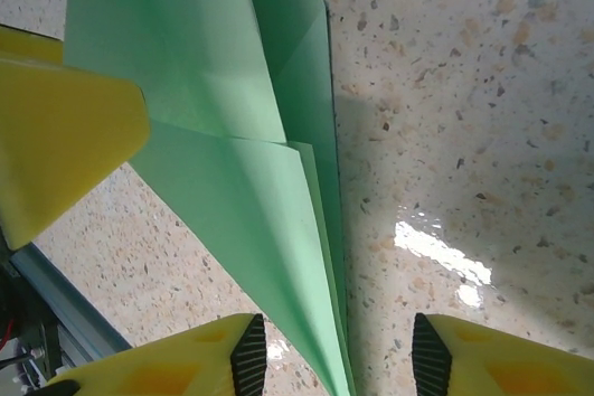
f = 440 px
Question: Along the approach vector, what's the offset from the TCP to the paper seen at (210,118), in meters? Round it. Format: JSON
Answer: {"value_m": 0.07}

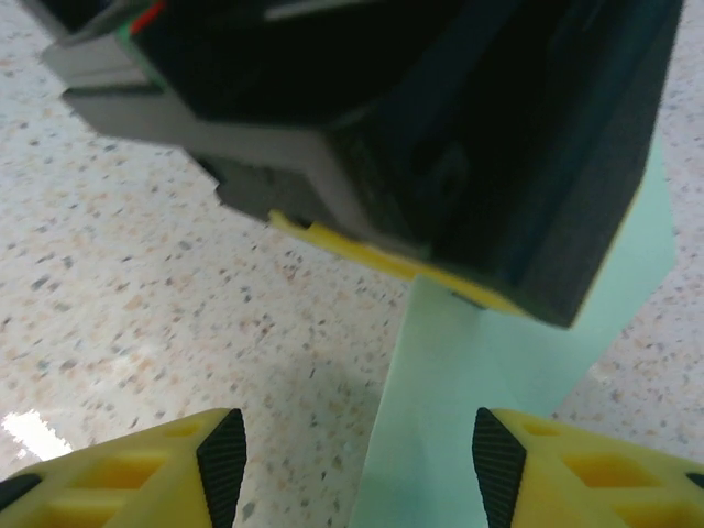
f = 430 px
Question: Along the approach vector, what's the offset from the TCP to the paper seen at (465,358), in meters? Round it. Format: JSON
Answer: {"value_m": 0.06}

